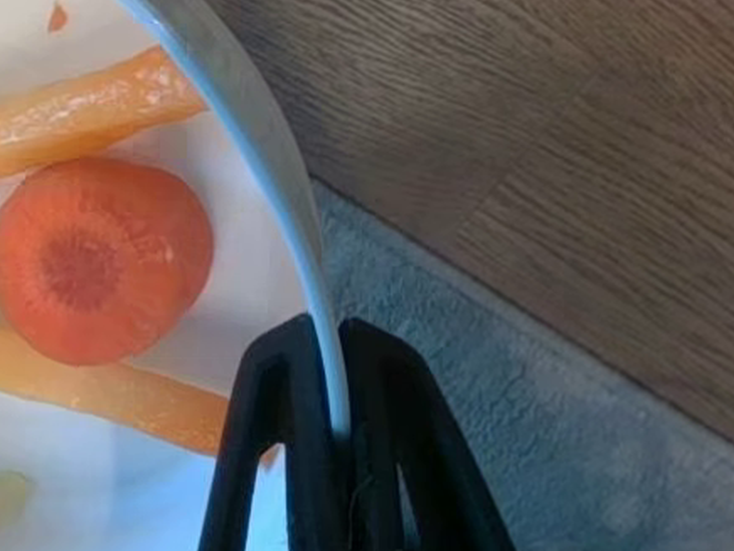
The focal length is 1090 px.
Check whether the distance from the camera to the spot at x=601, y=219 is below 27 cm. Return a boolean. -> false
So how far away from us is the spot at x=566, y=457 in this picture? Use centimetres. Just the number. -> 72.0
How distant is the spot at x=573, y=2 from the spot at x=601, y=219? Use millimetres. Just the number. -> 124
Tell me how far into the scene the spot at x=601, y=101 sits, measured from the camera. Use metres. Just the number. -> 0.595
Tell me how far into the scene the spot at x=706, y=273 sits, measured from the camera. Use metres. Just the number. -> 0.643
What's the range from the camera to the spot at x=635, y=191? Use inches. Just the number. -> 24.4
